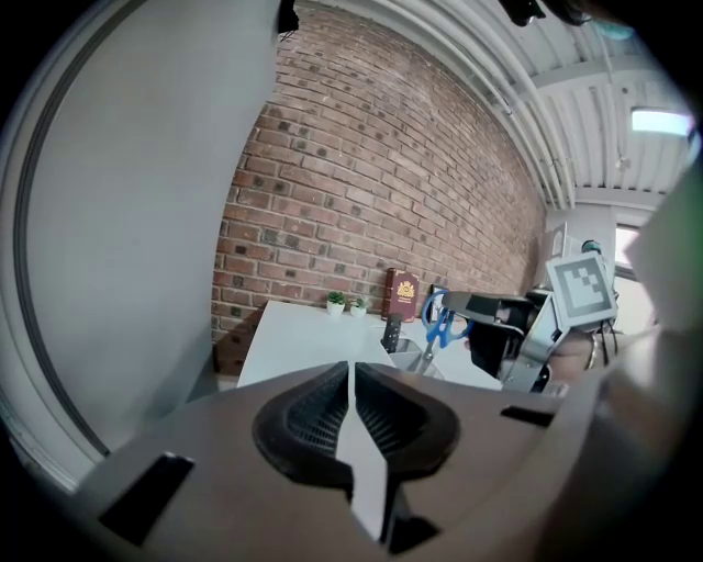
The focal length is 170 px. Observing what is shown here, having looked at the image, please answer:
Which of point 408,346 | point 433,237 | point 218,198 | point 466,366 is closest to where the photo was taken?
point 408,346

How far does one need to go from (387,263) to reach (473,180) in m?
0.833

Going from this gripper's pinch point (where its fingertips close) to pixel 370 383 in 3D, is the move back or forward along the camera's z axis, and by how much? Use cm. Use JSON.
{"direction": "back", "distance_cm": 2.3}

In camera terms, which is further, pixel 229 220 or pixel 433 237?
pixel 433 237

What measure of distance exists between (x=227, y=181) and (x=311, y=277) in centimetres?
41.8

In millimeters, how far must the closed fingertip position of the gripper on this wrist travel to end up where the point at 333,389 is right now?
32

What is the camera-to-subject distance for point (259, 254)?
0.532 meters

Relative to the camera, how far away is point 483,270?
1.010 m

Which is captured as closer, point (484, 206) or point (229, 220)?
point (229, 220)

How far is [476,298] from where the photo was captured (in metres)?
0.162

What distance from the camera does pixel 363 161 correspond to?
22.57 inches

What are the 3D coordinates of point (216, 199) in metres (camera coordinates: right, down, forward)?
(-0.355, -0.218, 0.345)

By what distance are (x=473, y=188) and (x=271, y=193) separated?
1.122 meters

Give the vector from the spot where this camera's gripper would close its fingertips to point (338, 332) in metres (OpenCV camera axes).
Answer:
(-0.042, 0.102, 0.375)

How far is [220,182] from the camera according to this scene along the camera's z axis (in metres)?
0.330

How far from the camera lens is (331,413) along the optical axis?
8.1 cm

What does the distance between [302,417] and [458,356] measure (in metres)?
0.632

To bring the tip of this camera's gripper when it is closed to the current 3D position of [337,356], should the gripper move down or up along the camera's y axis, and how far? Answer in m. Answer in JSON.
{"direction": "down", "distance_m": 0.124}

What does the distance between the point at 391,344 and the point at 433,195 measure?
77.4cm

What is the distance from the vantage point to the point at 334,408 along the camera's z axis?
0.084 meters

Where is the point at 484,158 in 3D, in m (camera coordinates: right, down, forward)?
(0.942, -0.856, 0.807)

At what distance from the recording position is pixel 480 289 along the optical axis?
3.419 ft

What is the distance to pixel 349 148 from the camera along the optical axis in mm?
544

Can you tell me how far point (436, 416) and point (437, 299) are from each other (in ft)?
2.976

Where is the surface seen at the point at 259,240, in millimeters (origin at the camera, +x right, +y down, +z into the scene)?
(-311, -137, 521)

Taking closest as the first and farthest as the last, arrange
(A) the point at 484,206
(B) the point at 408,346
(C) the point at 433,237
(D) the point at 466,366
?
(B) the point at 408,346 → (D) the point at 466,366 → (C) the point at 433,237 → (A) the point at 484,206

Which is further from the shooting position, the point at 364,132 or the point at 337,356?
the point at 364,132
